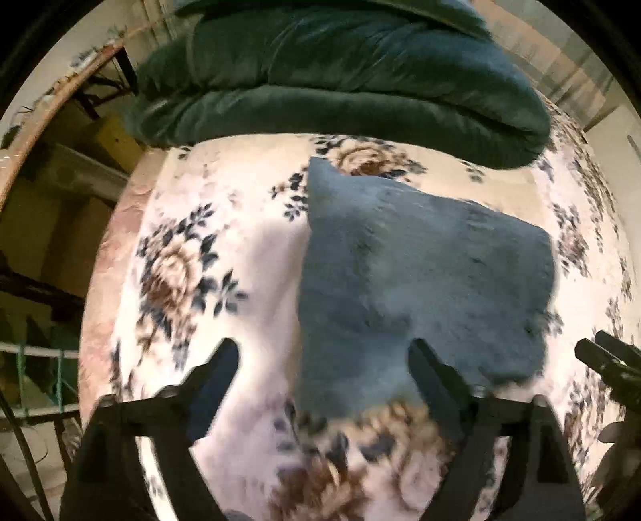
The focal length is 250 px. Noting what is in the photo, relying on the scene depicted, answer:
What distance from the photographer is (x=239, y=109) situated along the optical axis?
0.377 metres

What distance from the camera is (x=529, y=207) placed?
379 millimetres

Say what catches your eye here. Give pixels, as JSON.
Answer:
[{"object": "thick dark green blanket", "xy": [341, 80]}, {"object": "floral bedspread", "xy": [224, 209]}, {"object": "green cord", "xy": [59, 377]}, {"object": "blue denim pants", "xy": [421, 273]}]

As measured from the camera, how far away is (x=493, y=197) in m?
0.382

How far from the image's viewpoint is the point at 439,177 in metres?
0.383

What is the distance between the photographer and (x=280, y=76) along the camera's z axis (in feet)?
1.145
